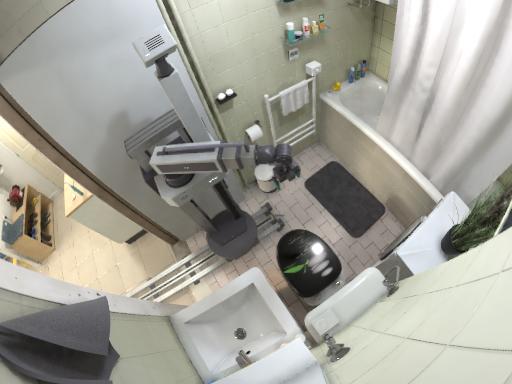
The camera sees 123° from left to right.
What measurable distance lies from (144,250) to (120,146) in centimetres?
147.0

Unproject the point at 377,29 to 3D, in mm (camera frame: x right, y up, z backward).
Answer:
(1074, 1437, -1579)

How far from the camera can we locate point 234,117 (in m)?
1.652

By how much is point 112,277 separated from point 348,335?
2439mm

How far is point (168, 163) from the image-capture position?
91.9 centimetres

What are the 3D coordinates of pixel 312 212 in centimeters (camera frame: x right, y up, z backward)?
(51.7, -18.7, -213.8)

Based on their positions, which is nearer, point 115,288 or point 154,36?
point 154,36

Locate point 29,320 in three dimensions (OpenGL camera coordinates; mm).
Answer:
(-485, -275, -291)

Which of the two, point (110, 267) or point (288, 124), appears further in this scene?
point (110, 267)

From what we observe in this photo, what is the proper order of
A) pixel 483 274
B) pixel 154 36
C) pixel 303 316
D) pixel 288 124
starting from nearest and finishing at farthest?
pixel 483 274 < pixel 154 36 < pixel 303 316 < pixel 288 124

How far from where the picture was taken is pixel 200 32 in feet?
3.445

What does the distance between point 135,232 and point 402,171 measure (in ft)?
8.216

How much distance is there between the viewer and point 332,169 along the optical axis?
2.301 metres

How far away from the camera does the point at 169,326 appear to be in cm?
99.2

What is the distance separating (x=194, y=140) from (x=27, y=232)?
3508mm

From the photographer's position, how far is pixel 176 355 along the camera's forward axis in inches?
33.75

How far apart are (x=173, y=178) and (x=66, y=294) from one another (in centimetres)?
64.4

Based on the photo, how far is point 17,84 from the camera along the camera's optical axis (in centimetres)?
56.2

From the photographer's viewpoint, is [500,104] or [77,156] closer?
[500,104]

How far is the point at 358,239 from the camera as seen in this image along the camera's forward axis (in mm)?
1936

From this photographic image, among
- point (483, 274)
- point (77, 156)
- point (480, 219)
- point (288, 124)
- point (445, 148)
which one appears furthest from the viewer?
point (288, 124)

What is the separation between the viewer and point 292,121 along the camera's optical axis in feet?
6.676

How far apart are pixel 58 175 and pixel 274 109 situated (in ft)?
11.037
